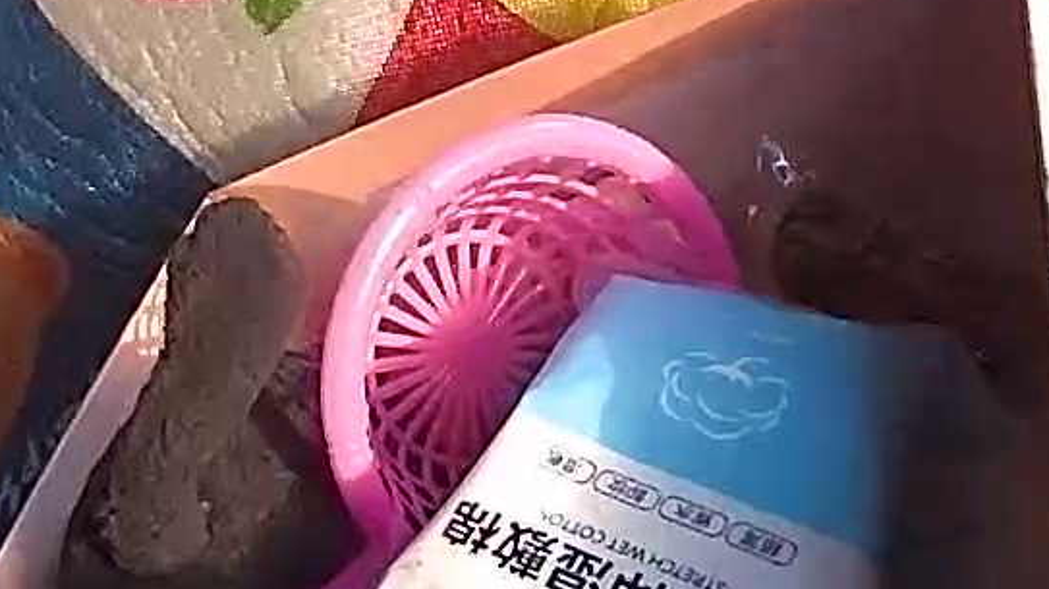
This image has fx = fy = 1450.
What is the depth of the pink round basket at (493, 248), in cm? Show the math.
True span ≈ 7.1 cm
Edge pixels: (324, 431), (664, 157)
Span in pixels = √((664 − 324)² + (431 − 157)²) = 437 px
Depth = focal length × true span ÷ span in pixels = 1450 × 7.1 ÷ 437 = 23.6 cm
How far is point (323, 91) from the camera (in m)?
0.368
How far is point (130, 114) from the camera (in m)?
0.403
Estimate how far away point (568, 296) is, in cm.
23.3
